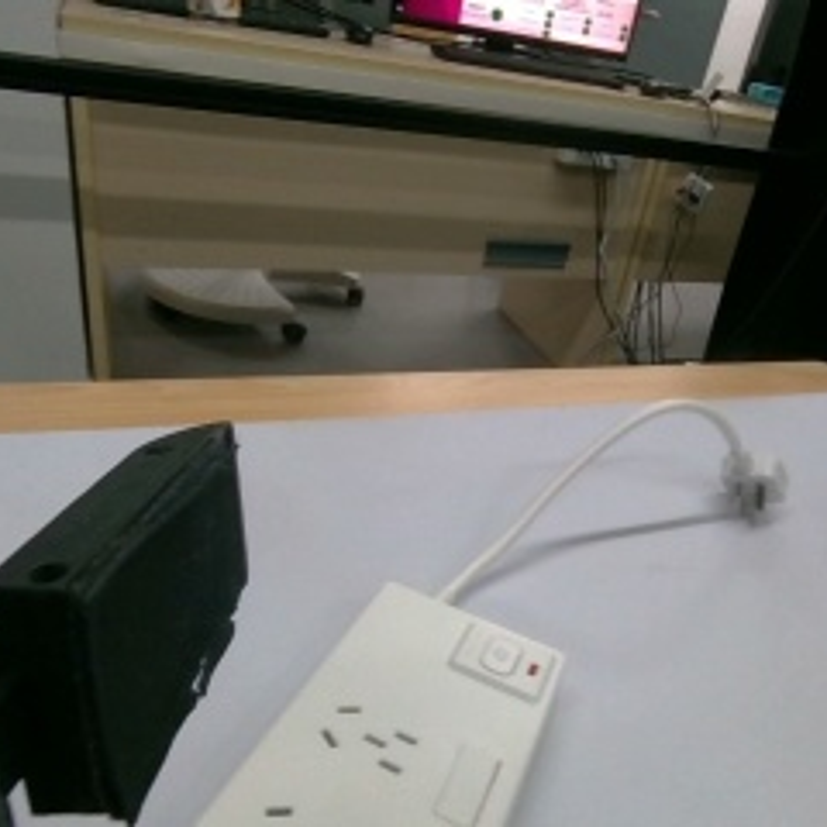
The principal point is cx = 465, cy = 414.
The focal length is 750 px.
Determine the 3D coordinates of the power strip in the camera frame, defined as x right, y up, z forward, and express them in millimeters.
(-23, -114, 262)

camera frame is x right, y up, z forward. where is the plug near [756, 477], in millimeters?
(176, -38, 452)

